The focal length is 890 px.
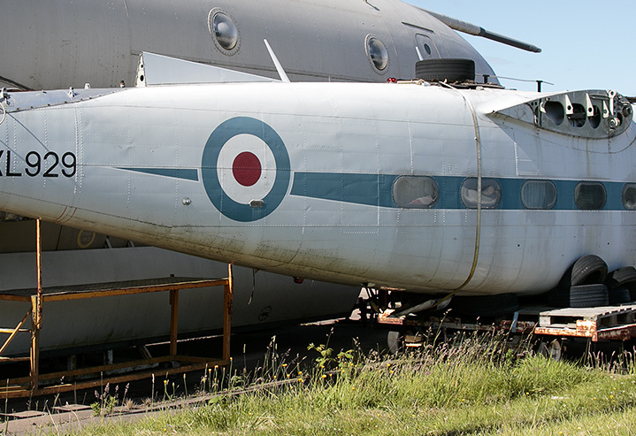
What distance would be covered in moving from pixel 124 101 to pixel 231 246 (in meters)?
2.15

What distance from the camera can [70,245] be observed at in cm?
1246

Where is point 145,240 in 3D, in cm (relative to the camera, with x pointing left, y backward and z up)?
(206, -1050, -27)

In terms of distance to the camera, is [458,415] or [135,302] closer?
[458,415]

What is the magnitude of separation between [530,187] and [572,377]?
2.76m

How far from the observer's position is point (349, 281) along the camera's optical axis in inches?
471

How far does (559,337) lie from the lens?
1289cm

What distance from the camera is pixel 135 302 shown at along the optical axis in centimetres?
1257

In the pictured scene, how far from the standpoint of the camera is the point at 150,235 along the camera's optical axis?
1037 cm

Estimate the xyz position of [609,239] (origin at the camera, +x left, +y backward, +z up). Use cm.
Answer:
(-446, -1397, -32)

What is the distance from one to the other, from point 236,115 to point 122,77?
2384 mm

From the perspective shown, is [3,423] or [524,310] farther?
[524,310]

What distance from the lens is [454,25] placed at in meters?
20.5

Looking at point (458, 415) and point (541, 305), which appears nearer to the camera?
point (458, 415)

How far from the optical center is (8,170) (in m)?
9.48

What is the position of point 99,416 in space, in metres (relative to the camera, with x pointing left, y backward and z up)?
(2.45, -9.86, -2.23)

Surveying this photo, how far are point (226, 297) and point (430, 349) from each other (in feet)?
10.2

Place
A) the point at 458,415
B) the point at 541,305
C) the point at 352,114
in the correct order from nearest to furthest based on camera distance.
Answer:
the point at 458,415 < the point at 352,114 < the point at 541,305

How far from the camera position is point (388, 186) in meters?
11.6

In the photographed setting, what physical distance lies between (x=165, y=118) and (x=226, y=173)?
0.97 m

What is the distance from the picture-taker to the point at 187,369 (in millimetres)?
11811

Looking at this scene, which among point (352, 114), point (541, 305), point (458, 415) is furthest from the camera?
point (541, 305)

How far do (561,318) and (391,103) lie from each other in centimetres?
398
